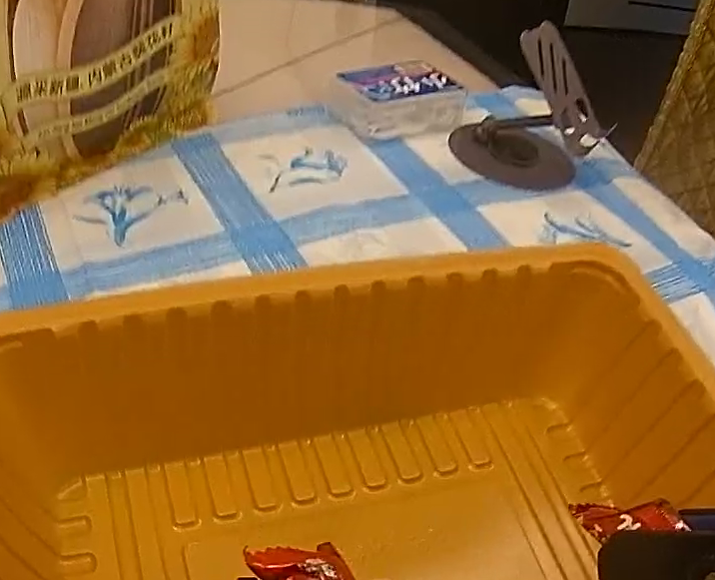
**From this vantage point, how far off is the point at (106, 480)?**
266 mm from the camera.

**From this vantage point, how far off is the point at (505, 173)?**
479 mm from the camera.

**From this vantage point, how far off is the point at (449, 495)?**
281 mm from the camera.

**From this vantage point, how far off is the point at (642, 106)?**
2689 mm from the camera.

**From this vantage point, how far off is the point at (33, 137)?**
377 mm from the camera.

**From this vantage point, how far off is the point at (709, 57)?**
788 mm from the camera.

